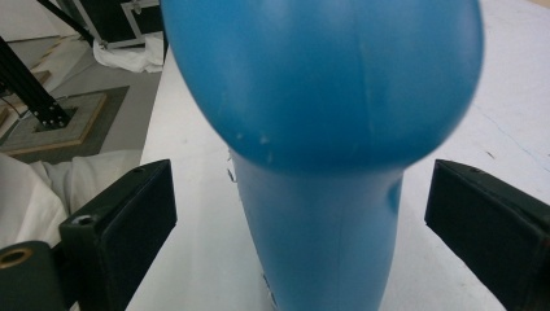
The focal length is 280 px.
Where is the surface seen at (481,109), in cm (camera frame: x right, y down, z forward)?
(18.1, -4.0, 24.3)

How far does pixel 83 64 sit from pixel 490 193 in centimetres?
244.8

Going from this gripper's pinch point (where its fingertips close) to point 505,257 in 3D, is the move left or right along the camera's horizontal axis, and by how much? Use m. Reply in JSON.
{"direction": "right", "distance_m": 0.047}

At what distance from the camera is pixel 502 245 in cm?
6.8

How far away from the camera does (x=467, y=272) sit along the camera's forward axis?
0.506 ft

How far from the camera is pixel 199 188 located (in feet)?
0.723

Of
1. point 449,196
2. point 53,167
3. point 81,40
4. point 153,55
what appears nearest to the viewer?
point 449,196

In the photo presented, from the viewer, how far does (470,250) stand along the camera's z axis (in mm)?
79

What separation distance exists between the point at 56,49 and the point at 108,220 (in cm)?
289.0

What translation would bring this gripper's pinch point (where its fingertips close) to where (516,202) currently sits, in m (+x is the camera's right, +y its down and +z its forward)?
(0.050, 0.005, -0.044)

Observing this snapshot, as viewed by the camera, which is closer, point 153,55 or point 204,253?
point 204,253

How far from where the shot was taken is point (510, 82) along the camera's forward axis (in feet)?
0.868

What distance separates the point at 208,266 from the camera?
0.577 feet

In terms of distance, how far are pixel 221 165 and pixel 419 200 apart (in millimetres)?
151

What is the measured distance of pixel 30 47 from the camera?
2.359 metres

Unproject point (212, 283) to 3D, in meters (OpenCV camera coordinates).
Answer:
(-0.037, 0.077, 0.168)

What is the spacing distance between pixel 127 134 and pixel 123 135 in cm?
1.8

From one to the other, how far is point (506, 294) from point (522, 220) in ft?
0.064

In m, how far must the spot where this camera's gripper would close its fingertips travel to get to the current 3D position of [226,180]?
0.121

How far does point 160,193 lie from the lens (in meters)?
0.085

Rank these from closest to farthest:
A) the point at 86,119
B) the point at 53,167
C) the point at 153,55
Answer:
the point at 53,167
the point at 86,119
the point at 153,55

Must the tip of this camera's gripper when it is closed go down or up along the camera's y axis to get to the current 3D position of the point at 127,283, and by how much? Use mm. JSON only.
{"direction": "down", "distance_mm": 24}

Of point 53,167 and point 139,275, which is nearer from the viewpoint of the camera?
point 139,275

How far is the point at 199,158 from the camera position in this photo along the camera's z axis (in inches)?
9.62

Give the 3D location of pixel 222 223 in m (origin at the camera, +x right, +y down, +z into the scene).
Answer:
(-0.036, 0.048, 0.196)

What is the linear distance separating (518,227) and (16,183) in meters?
0.463

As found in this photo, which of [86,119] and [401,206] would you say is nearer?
[401,206]
